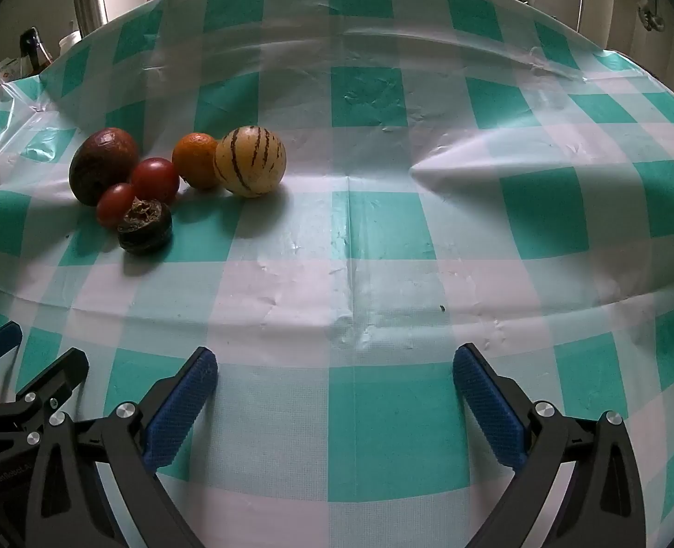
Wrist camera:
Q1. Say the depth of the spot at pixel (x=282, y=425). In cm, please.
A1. approximately 10.1 cm

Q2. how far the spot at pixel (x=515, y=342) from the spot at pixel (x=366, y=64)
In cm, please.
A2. approximately 22.4 cm

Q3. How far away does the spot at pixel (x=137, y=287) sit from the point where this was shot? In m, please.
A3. approximately 0.140 m

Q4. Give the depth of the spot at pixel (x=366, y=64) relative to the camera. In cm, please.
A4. approximately 18.5 cm

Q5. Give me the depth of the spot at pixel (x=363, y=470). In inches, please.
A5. approximately 3.6 in

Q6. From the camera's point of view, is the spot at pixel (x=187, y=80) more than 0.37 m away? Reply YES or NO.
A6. NO

